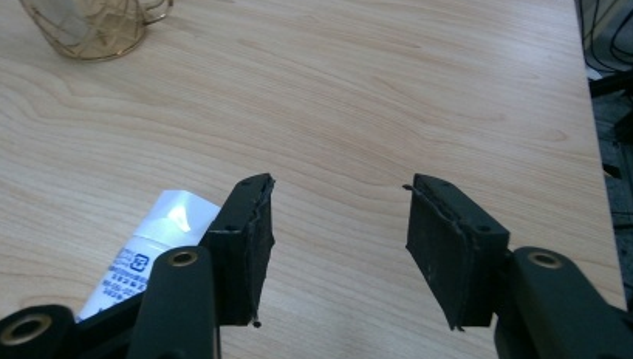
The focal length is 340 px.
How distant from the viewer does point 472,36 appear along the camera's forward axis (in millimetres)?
301

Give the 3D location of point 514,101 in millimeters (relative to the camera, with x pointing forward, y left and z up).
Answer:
(253, -149, 59)

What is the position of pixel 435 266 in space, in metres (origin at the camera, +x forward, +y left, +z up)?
(0.088, -0.031, -0.023)

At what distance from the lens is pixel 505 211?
0.196m

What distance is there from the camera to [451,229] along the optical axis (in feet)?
0.258

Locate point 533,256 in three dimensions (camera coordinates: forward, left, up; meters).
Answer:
(0.069, -0.044, -0.016)

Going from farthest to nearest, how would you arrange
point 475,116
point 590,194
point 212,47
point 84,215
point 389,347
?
point 212,47, point 475,116, point 590,194, point 84,215, point 389,347

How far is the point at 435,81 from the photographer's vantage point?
0.261m

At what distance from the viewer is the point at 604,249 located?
18.5cm

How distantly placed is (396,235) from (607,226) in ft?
0.408

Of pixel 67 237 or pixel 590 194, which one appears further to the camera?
pixel 590 194

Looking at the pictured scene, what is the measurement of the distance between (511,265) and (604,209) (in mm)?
185

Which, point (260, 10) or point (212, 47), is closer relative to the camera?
point (212, 47)

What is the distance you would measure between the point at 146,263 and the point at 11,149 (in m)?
0.150

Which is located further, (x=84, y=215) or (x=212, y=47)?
(x=212, y=47)

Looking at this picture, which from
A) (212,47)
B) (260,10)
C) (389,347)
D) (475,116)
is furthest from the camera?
(260,10)

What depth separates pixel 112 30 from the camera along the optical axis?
244 millimetres

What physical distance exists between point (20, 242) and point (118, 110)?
0.319 feet

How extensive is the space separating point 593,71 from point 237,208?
61.84 inches

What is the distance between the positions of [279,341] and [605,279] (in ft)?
0.558

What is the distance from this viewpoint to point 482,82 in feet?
0.866

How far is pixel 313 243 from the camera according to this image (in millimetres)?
176

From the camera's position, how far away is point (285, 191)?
0.636 ft
